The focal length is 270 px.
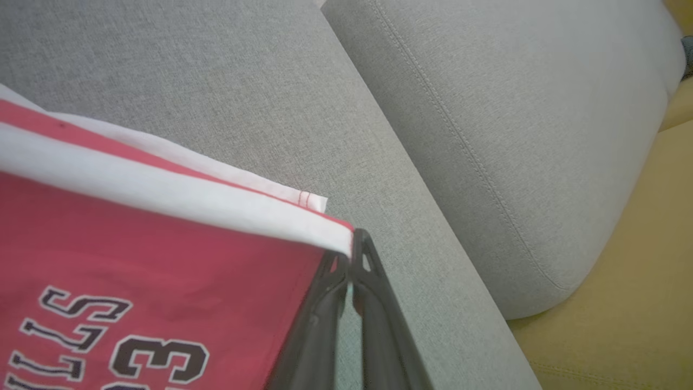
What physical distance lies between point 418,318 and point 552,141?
36.0 centimetres

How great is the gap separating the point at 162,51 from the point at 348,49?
0.26 meters

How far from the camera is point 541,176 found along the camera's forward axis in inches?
13.85

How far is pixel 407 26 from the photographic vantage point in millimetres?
346

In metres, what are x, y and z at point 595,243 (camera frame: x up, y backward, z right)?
(-0.041, -0.394, 0.377)

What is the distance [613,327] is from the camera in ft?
1.06

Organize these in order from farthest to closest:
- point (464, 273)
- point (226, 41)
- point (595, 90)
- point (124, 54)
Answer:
point (595, 90) > point (464, 273) > point (226, 41) > point (124, 54)

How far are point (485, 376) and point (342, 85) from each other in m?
0.27

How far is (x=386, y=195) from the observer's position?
217mm

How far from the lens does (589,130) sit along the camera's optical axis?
448 mm

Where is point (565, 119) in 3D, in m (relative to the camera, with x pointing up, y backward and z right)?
(0.154, -0.412, 0.346)

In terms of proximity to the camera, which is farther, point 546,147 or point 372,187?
point 546,147

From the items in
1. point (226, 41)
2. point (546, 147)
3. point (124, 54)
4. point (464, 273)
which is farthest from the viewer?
point (546, 147)

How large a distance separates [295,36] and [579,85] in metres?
0.55

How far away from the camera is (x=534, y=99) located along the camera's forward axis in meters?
0.39

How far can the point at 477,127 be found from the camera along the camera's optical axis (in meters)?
0.34

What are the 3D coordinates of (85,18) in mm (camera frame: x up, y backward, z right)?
(122, -153, -161)

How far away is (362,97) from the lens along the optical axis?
24.3cm

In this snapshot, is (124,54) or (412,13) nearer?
(124,54)

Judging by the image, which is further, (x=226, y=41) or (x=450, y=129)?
(x=450, y=129)

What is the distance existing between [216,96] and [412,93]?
251mm

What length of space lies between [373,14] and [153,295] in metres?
0.40

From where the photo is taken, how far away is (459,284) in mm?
231
